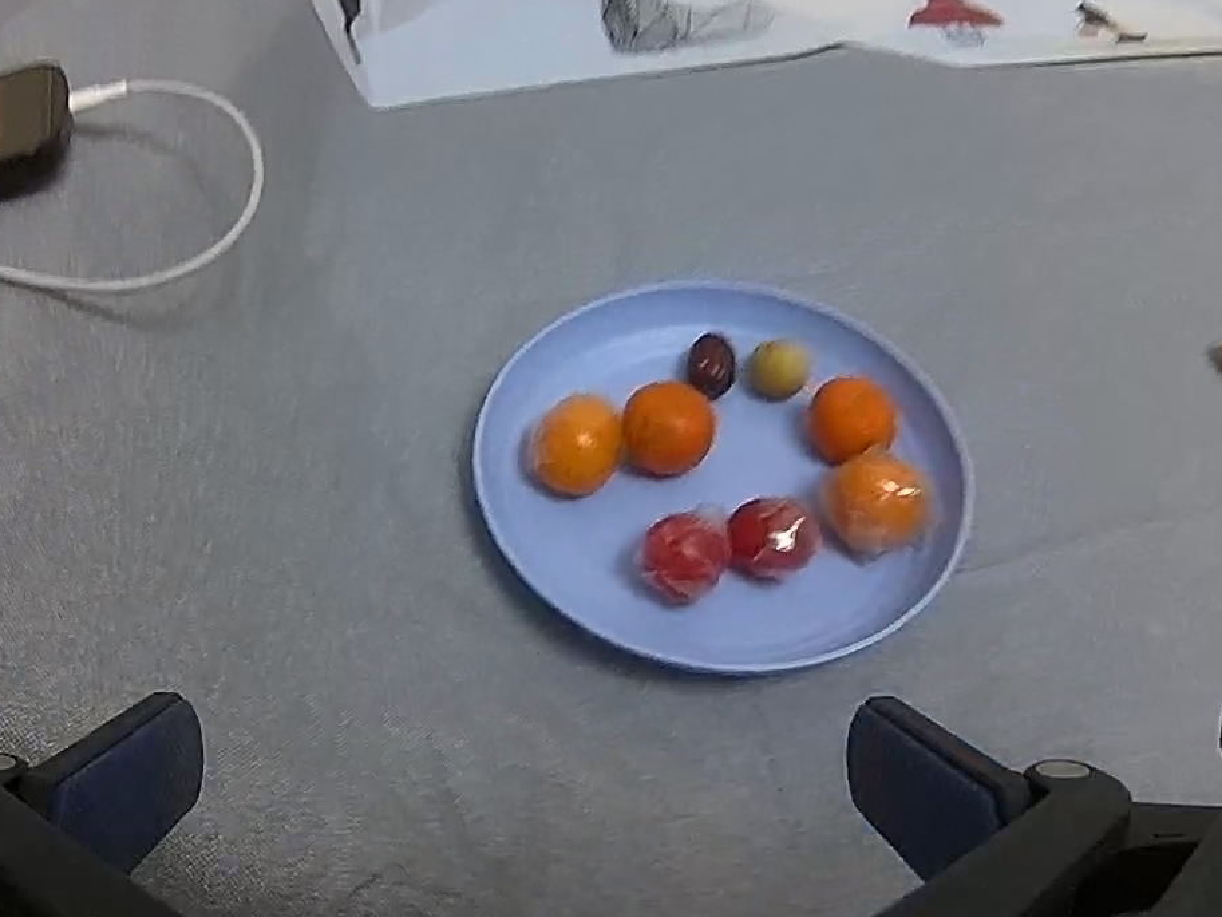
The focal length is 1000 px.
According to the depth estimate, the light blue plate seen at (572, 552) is 379mm from the camera.
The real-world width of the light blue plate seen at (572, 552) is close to 199mm.
